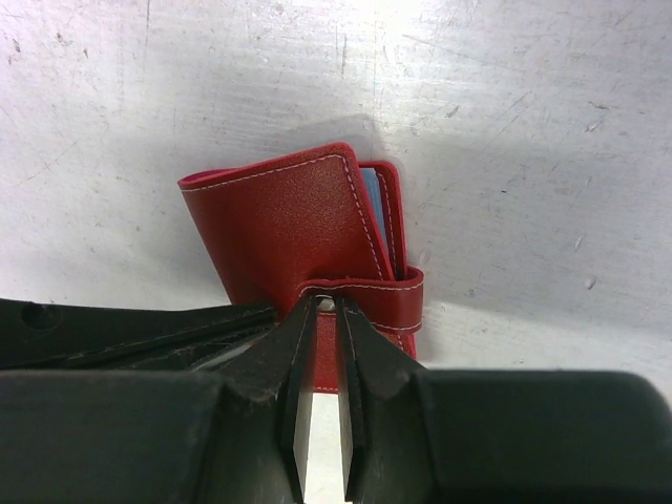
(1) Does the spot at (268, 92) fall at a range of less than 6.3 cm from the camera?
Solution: no
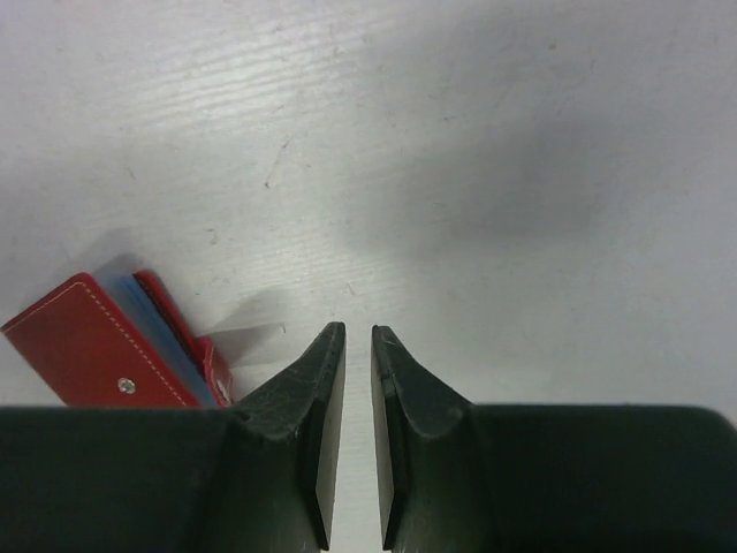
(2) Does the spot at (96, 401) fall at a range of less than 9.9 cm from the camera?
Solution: no
